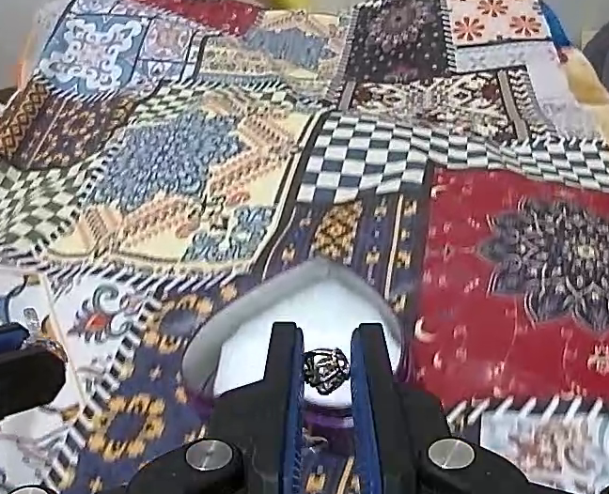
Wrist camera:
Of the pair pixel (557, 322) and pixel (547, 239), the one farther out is pixel (547, 239).
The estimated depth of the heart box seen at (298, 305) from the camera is 28.7 centimeters.
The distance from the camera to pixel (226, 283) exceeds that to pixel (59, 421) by 6.2 centimeters.
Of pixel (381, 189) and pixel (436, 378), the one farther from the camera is pixel (381, 189).
